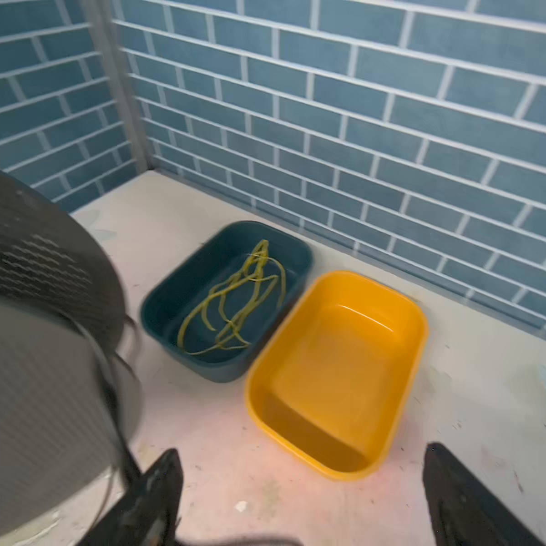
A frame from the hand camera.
Distance from the fingertips to the blue bin at pixel column 214, row 262: 44.1cm.
In the gripper's forward direction, the gap from the tips to the yellow bin at pixel column 332, row 372 measures 26.3cm.
In this image, the yellow bin at pixel column 332, row 372 sits on the gripper's right.
